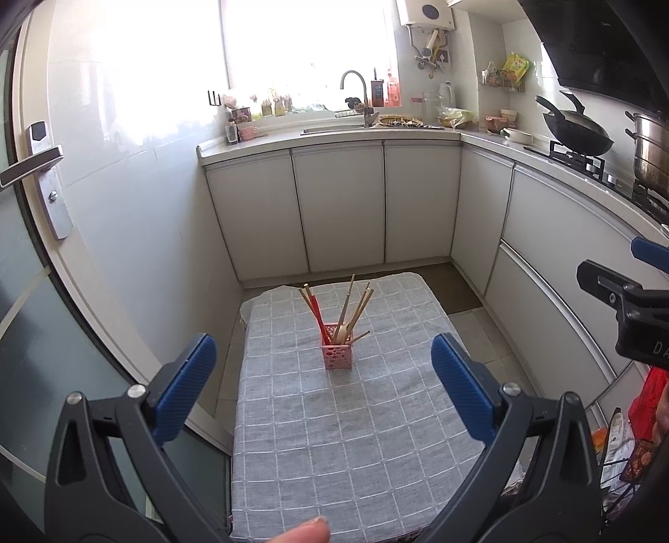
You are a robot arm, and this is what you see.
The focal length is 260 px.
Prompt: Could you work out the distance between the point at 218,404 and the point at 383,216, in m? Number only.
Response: 1.083

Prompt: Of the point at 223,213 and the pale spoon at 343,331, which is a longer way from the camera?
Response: point at 223,213

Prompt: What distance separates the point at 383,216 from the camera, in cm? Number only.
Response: 118.2

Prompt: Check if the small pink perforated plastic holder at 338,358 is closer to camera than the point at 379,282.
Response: yes

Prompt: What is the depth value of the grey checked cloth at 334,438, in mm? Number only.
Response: 436

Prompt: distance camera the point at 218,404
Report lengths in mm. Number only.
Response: 804

